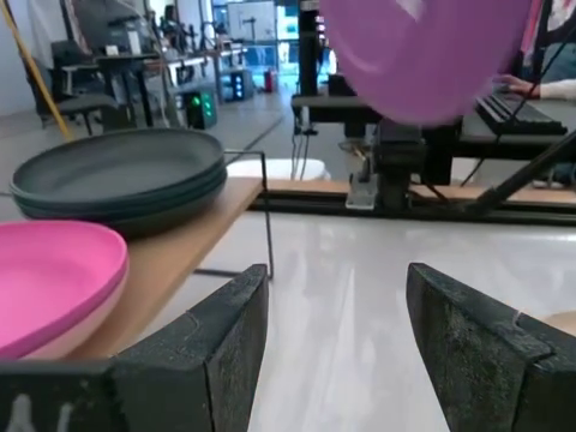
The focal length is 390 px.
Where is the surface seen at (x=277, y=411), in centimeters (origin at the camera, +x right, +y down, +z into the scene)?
(-0.9, 17.4, 34.4)

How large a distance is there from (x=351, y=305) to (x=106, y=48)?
3.77m

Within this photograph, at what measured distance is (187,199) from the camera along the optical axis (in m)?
0.34

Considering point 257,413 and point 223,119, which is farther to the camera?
point 223,119

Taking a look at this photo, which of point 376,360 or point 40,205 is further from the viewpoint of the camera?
point 376,360

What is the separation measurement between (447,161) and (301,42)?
1.514 ft

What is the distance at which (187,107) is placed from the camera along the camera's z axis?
419.7 cm

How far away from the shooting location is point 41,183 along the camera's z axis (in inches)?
14.64

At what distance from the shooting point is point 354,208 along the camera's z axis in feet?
2.25

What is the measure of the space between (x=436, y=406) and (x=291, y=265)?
0.889ft

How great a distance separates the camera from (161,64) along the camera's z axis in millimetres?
3656

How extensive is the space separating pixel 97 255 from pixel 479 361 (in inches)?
11.03

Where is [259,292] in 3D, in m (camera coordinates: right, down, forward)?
(-0.007, 0.018, 0.093)

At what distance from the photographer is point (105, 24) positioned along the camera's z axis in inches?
134.77

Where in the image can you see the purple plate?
(432, 54)

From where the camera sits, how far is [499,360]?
62mm

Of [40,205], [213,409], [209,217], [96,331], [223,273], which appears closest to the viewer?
[213,409]

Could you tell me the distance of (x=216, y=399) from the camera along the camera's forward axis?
6.6cm
